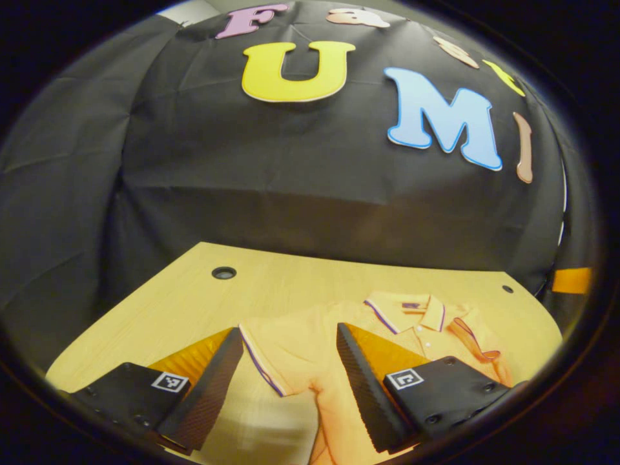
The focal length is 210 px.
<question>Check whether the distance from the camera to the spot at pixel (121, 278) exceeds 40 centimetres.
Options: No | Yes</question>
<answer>Yes</answer>
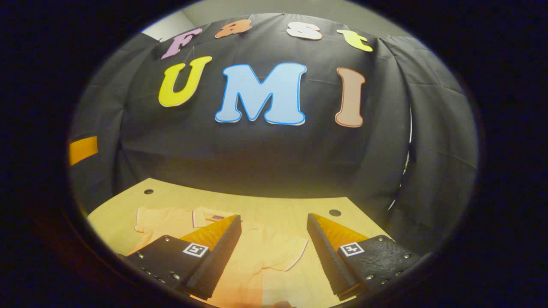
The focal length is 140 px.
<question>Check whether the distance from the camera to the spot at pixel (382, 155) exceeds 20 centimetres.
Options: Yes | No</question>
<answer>Yes</answer>
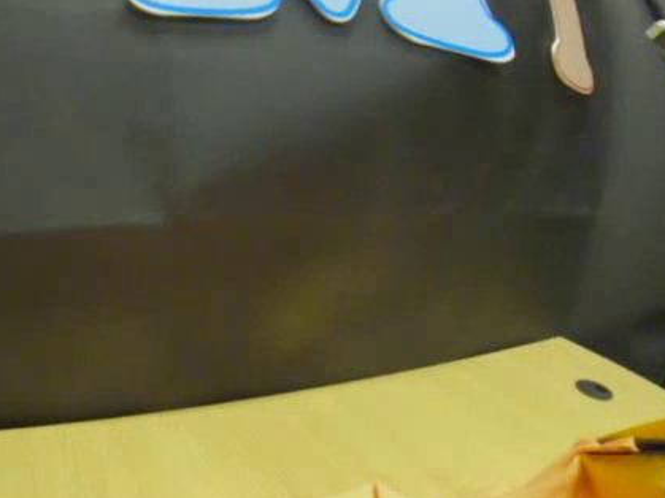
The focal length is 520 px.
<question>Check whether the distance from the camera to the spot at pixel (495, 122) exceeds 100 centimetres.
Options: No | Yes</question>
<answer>No</answer>
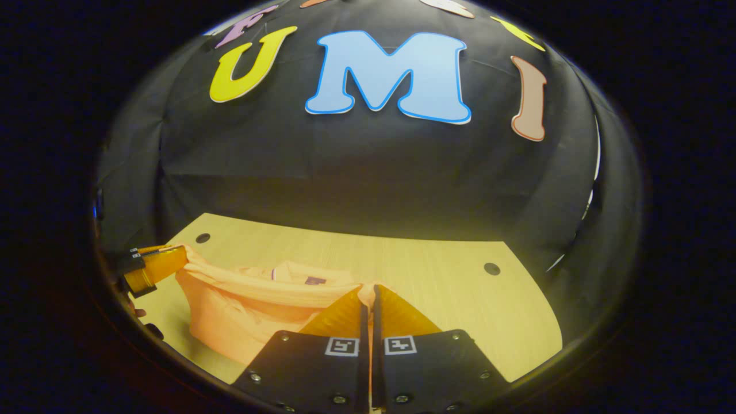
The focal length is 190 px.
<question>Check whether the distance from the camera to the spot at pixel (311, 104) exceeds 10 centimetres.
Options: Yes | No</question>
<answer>Yes</answer>
